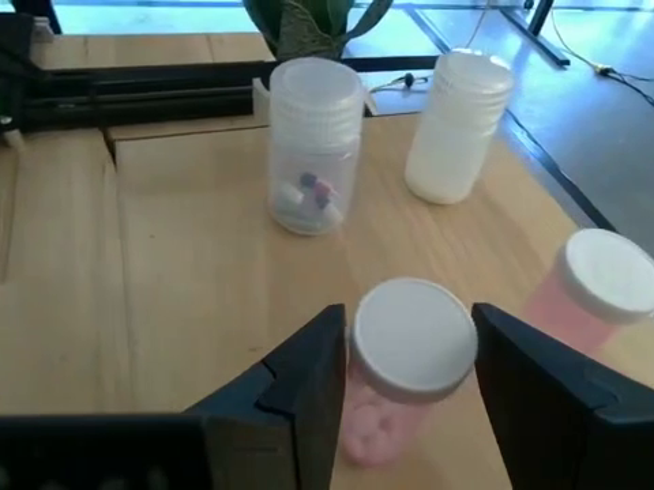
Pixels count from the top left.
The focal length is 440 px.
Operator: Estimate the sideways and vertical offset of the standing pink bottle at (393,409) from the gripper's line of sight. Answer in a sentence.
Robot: Depth aside, aligning with the standing pink bottle at (393,409) needs a move of 0.6 cm left and 0.9 cm down.
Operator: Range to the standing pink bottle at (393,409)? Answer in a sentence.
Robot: The estimated depth of the standing pink bottle at (393,409) from the camera is 9.3 cm.
